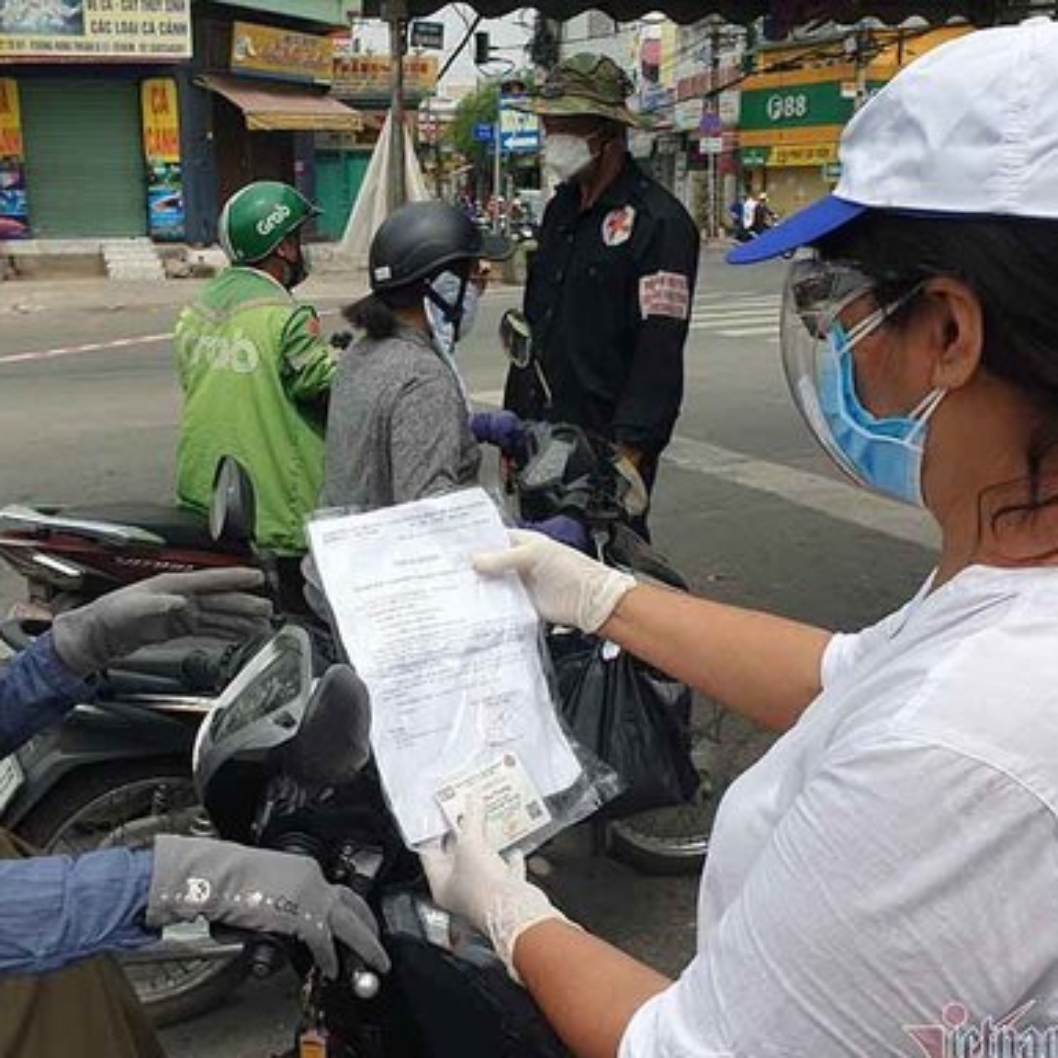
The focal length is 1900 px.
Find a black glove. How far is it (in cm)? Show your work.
Pixel: (260, 899)
Edges: (155, 863), (378, 935)
Size in the image = √((378 − 155)² + (935 − 863)²) = 234 px
Actual size ≈ 19.7 cm
Distance = focal length × actual size ÷ size in the image = 1900 × 19.7 ÷ 234 = 160.0 cm
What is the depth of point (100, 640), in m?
1.99
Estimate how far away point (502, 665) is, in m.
1.78
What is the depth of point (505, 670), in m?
1.77
